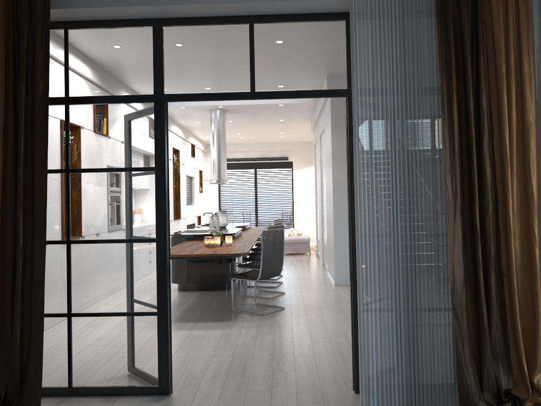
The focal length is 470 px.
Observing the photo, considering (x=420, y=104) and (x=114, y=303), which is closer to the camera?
(x=420, y=104)

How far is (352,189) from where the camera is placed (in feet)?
10.9

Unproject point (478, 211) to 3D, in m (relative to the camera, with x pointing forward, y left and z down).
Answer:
(2.92, -1.30, 0.13)

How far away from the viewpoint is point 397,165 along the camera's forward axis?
10.0 ft

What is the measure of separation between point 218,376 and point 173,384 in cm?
36

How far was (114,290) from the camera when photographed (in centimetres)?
336

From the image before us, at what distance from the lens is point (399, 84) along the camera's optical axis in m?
3.07

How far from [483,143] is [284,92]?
1.37 m

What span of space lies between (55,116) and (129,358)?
1830mm

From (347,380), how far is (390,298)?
0.91 m

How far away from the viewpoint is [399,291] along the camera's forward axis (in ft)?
10.0

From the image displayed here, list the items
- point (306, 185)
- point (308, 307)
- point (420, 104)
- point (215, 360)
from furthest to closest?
point (306, 185) → point (308, 307) → point (215, 360) → point (420, 104)

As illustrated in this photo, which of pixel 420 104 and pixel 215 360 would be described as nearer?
pixel 420 104

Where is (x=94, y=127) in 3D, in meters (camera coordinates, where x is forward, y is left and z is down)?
(3.39, 1.27, -0.46)

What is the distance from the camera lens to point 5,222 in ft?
10.1

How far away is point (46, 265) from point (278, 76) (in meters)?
2.16

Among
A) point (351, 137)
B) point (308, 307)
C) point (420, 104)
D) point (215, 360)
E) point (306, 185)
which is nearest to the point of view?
point (420, 104)

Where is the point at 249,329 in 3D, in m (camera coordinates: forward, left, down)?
(5.00, 0.23, 1.48)

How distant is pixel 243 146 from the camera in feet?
52.2

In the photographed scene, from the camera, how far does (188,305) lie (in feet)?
20.5

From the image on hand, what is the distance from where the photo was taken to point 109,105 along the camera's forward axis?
339cm

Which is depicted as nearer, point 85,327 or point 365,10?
point 365,10

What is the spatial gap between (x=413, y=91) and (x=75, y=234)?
101 inches
